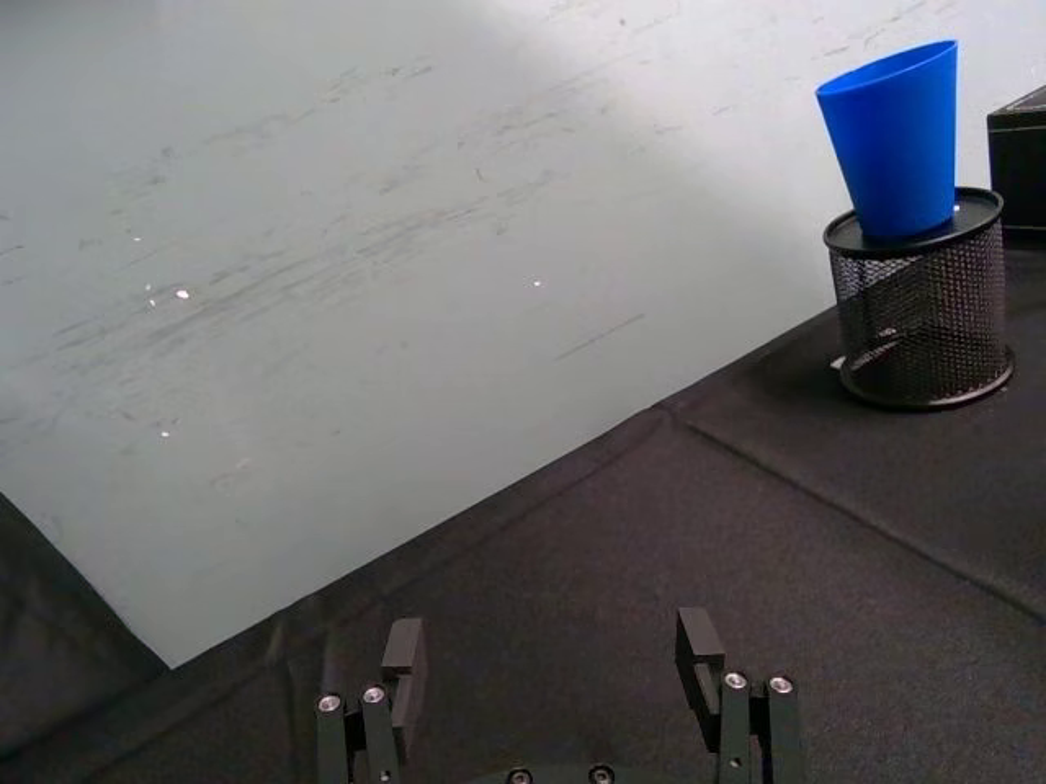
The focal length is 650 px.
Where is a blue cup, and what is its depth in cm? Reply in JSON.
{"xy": [888, 110], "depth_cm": 30.3}
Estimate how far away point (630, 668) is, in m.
0.28
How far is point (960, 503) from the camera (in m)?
0.29
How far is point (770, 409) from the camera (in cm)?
41.0
